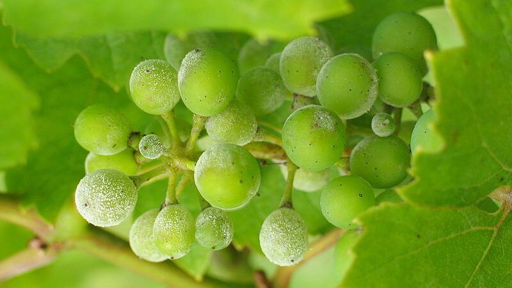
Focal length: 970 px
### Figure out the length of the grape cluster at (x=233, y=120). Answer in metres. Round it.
I'd guess 0.06 m.

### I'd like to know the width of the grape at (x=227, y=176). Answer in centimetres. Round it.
My estimate is 1 cm.

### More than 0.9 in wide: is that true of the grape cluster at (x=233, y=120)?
Yes

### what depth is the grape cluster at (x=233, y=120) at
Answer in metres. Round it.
About 0.17 m from the camera.

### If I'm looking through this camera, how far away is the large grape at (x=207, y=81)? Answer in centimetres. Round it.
Roughly 16 cm from the viewpoint.

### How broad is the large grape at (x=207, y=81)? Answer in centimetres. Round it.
roughly 1 cm

